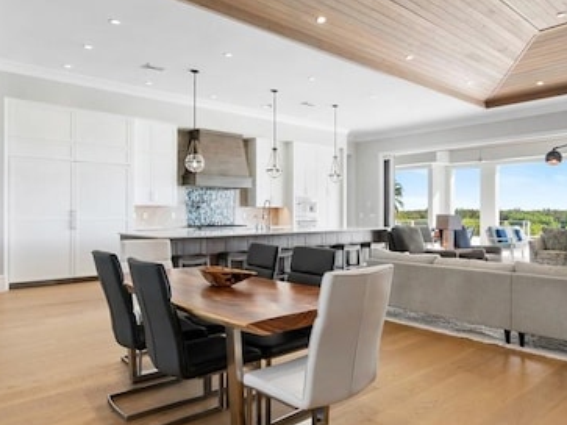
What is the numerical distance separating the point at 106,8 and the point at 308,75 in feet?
9.15

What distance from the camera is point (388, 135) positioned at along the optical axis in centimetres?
1087

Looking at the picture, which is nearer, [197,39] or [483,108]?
[197,39]

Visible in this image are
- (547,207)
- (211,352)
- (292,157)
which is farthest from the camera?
(547,207)

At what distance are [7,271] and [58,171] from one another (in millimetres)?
1492

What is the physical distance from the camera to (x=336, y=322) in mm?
1843

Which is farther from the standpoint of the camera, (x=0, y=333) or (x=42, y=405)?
(x=0, y=333)

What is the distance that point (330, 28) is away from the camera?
17.6 feet

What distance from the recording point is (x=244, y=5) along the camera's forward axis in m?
4.83

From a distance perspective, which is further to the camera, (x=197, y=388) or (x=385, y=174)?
(x=385, y=174)

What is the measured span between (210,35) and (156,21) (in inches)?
22.1

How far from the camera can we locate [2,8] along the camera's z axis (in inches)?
198

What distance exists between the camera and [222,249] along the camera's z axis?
250 inches

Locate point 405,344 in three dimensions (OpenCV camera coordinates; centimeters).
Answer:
(105, 113, 388)

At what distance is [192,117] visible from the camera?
8.59 metres

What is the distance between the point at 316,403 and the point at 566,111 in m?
7.96

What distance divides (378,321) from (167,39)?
463 centimetres

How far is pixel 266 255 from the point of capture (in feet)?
12.4

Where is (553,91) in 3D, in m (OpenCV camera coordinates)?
(4.51, -2.02, 7.18)

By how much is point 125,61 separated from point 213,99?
2.08 metres

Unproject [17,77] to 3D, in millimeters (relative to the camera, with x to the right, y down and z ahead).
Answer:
(-3502, -1828, 6957)

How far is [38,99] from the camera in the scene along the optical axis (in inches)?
280

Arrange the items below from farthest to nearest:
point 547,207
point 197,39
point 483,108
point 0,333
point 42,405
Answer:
point 547,207 → point 483,108 → point 197,39 → point 0,333 → point 42,405
